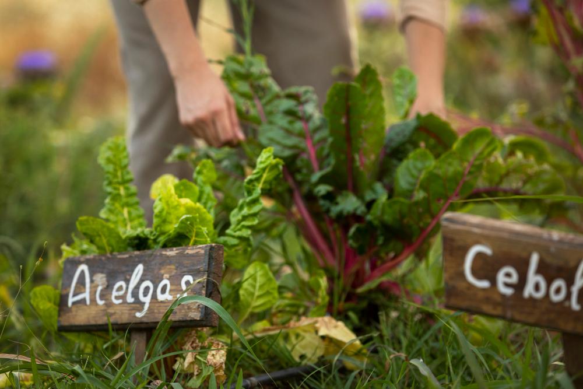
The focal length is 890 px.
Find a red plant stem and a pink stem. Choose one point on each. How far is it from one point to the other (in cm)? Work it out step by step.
Red plant stem: pixel (296, 191), depth ≈ 153.7 cm
Pink stem: pixel (422, 234), depth ≈ 144.0 cm
Difference across the image ≈ 21.6 cm
Depth difference = 153.7 - 144.0 = 9.7 cm
Straight-line distance = sqrt(difference across the image^2 + depth difference^2) = sqrt(21.6^2 + 9.7^2) = 23.7 cm
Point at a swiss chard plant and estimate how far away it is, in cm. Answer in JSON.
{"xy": [372, 168], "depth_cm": 151.0}
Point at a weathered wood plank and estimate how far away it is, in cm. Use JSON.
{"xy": [140, 288], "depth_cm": 128.1}
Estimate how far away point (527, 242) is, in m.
1.106
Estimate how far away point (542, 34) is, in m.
1.792
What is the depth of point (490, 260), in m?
1.109
